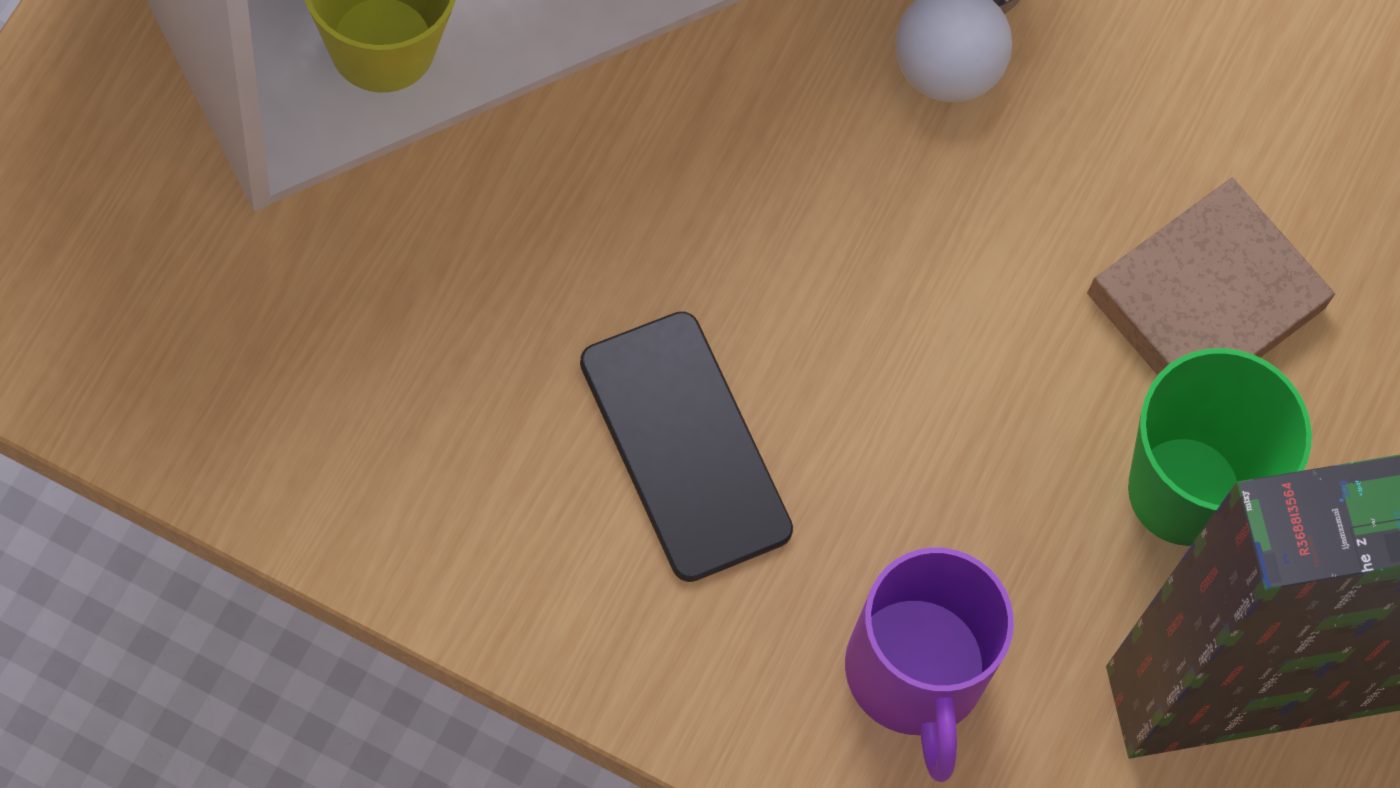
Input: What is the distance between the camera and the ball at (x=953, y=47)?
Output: ~185cm.
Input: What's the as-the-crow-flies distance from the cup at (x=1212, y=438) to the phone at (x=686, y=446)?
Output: ~29cm.
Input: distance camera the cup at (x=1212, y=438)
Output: ~183cm.
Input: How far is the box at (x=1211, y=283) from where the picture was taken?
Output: ~185cm.
